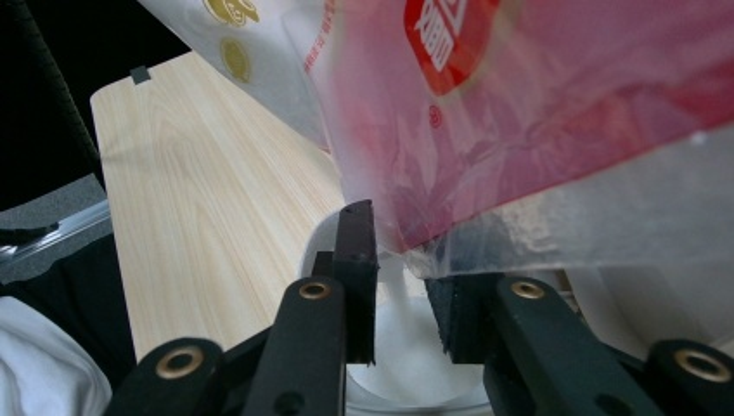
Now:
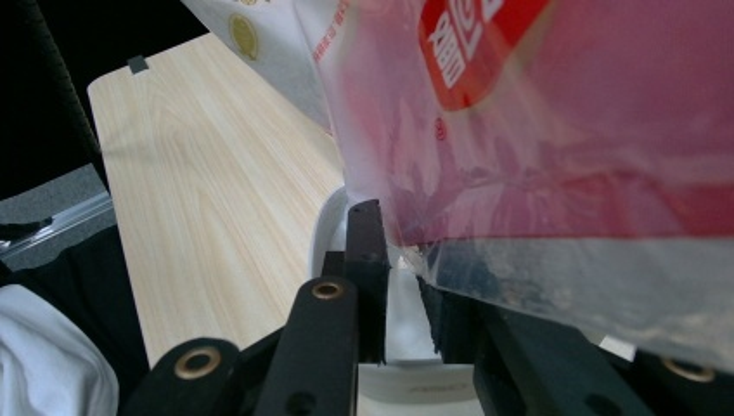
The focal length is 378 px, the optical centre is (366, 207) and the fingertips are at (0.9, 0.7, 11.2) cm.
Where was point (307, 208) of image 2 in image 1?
[304, 224]
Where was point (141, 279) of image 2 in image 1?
[135, 294]
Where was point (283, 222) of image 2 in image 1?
[279, 238]
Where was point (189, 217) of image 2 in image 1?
[185, 231]
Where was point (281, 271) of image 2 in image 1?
[276, 289]
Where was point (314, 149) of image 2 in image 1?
[312, 164]
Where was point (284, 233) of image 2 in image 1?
[280, 249]
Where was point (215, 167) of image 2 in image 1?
[213, 180]
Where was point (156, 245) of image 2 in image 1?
[151, 258]
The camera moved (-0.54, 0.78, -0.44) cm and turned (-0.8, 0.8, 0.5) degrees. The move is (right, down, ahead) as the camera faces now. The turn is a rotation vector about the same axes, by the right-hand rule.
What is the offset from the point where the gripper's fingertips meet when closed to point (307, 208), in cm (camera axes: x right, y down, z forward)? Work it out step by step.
Match in image 1: (304, 224)
Lens distortion: small
Without the rotation = (304, 224) rotated by (0.8, -0.8, -0.5) degrees = (299, 219)
Disparity in y = 219 - 208 = 11 px
Pixels from centre = 219 - 207 = 12 px
Depth = (focal length × move down - pixels from centre × move ahead) / disparity = (378 × 0.78 - 12 × (-0.44)) / 11 = (294.84 - (-5.28)) / 11 = 300.12 / 11 = 27.3 cm
Right of the camera = (x - centre x) × depth / focal length = (307 - 366) × 27.3 / 378 = -4.3 cm
Down from the camera = (y - centre y) × depth / focal length = (208 - 207) × 27.3 / 378 = 0.1 cm
Offset = (right, down, depth) - fingertips = (-4.3, 0.1, 27.3) - (0.9, 0.7, 11.2) = (-5.2, -0.6, 16.1) cm
Between the fingers? no
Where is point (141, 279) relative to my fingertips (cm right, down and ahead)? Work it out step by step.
Match in image 1: (135, 294)
Lens distortion: small, but there's too little parallax to triangulate reliably
Depth ≈ 26.1 cm
Right of the camera ≈ -15.7 cm
Down from the camera ≈ 5.0 cm
Offset = (right, down, depth) - fingertips = (-15.7, 5.0, 26.1) - (0.9, 0.7, 11.2) = (-16.6, 4.3, 14.9) cm
Between the fingers? no
